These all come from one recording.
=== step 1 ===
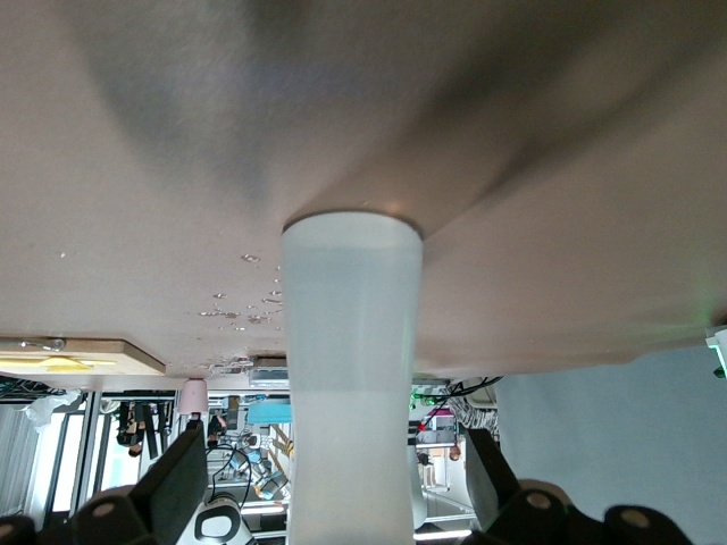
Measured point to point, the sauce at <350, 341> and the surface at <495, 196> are 3.3 inches apart.
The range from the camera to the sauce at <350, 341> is 7.1 inches.
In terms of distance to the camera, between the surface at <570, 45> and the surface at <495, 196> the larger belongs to the surface at <495, 196>.
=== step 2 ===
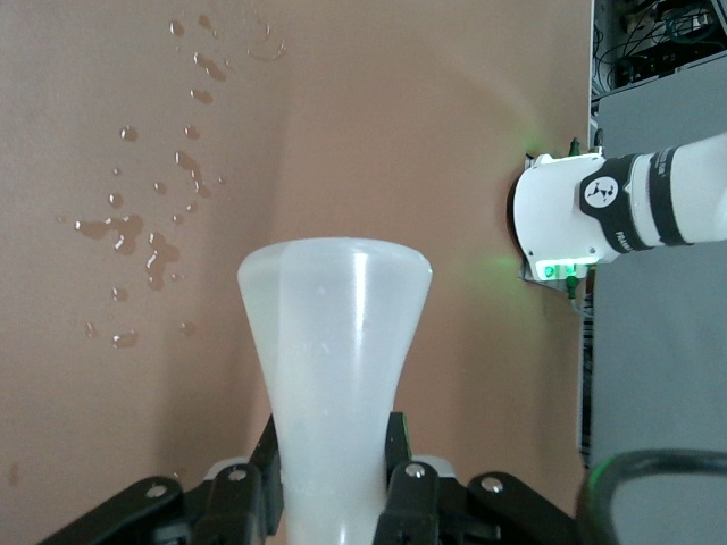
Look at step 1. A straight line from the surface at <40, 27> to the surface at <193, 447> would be 4.7 inches long.
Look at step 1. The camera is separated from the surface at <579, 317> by 16.7 inches.
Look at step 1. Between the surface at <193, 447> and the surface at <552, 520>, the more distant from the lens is the surface at <193, 447>.
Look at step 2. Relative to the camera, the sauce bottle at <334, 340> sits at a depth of 5.0 inches.
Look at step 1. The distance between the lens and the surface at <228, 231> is 8.4 inches.
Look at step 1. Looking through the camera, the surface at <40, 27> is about 3.9 inches away.
